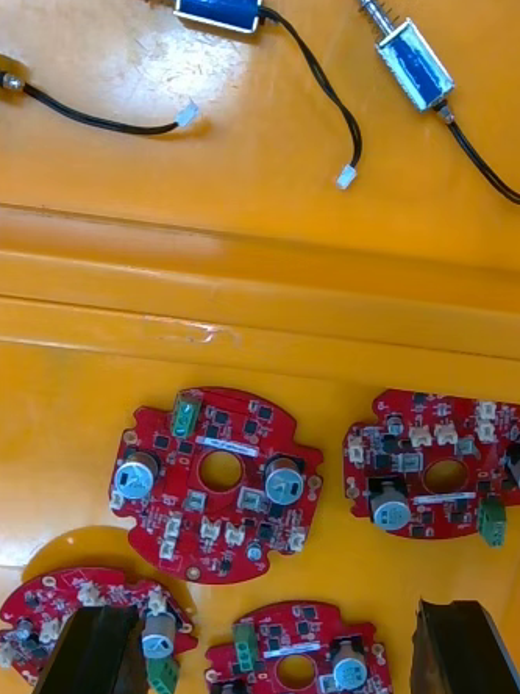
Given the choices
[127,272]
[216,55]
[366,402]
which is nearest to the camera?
[127,272]

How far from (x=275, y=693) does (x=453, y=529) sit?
0.12 m

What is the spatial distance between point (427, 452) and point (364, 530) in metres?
0.05

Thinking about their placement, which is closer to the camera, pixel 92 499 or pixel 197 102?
pixel 197 102

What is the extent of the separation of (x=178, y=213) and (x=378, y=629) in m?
0.23

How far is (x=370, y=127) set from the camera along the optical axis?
9.37 inches

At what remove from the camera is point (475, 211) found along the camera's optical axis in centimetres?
24.6

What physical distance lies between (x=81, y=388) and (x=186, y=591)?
4.47 inches

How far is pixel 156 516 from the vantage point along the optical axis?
0.28 m

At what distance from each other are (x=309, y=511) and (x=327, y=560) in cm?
3.4

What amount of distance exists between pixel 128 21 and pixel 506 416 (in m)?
0.22

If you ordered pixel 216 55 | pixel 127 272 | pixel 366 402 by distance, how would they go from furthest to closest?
pixel 366 402 > pixel 216 55 > pixel 127 272

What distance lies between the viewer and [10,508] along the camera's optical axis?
0.29 m

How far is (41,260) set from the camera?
0.19 metres

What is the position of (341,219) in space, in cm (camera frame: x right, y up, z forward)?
(3.3, 5.2, 24.9)

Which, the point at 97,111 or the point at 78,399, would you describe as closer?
the point at 97,111

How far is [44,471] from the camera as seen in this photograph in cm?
28.6

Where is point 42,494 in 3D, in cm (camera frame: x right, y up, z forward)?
(-10.1, -6.9, 29.0)

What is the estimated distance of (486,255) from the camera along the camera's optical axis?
251mm

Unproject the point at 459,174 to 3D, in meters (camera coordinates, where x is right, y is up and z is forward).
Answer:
(0.080, 0.069, 0.242)

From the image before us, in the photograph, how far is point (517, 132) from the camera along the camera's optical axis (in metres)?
0.24

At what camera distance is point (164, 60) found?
0.23m
